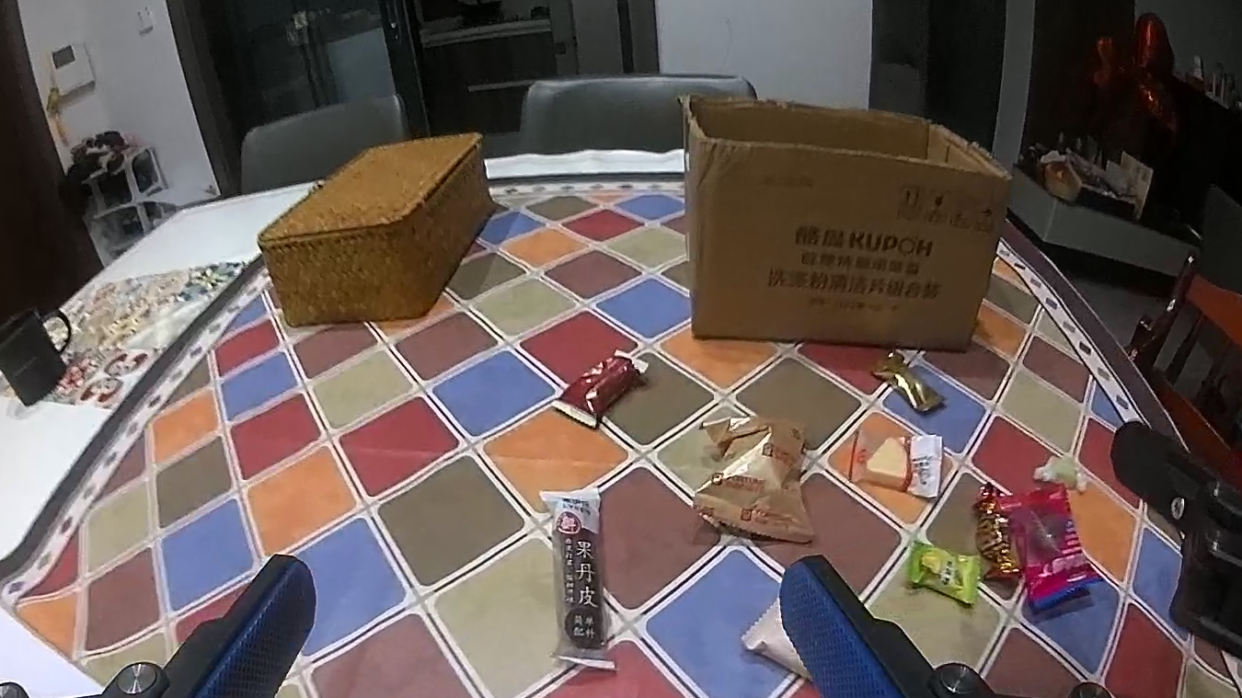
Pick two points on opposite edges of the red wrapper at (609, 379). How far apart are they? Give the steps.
Actual size ≈ 6.0 cm
Endpoints: (569, 419), (632, 357)
Apparent size = sqrt((632 - 569)^2 + (419 - 357)^2) = 88 px
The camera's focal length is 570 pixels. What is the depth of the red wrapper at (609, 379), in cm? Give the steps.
Distance = focal length * actual size / apparent size = 570 * 6.0 / 88 = 38.9 cm
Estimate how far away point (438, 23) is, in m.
3.191
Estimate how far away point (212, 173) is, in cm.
172.5
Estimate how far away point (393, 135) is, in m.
0.922
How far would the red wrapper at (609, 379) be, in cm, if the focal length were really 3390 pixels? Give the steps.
Distance = focal length * actual size / apparent size = 3390 * 6.0 / 88 = 231.1 cm
